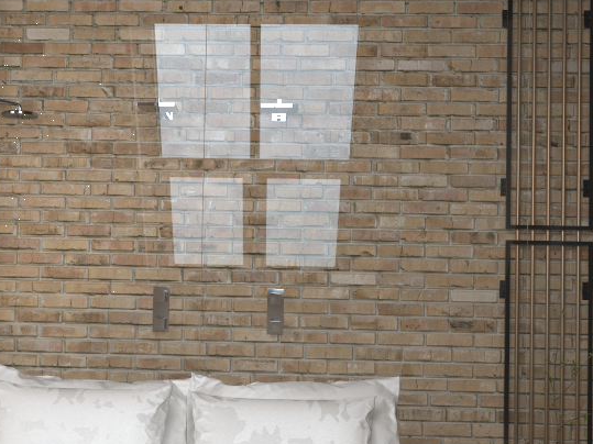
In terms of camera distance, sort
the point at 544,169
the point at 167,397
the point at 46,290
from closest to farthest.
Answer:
the point at 167,397 → the point at 46,290 → the point at 544,169

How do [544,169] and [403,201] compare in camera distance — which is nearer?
[403,201]

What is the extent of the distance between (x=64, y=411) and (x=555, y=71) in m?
3.21

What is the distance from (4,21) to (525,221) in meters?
2.46

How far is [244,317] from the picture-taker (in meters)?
4.25

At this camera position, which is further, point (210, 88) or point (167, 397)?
point (210, 88)

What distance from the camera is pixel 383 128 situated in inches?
170

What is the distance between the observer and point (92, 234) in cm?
426

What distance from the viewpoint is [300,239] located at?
4.28m

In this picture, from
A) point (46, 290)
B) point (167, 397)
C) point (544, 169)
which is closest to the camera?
point (167, 397)

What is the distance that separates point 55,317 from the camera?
4.24m

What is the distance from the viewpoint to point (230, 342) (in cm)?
425

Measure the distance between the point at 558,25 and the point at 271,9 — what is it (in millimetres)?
1819

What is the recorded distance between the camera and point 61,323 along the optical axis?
13.9ft

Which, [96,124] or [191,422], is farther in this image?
[96,124]

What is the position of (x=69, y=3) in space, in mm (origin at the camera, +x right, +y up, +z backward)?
(-1014, 978, -4323)

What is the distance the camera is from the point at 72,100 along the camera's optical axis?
14.1 ft

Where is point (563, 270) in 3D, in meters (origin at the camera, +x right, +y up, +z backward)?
(1.41, -0.26, -5.28)

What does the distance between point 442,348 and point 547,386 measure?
1230mm

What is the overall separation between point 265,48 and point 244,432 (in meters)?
1.70

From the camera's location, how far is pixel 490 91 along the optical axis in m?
4.35

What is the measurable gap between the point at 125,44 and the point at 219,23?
43cm

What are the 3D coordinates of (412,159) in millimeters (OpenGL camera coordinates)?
(500, 270, -4318)
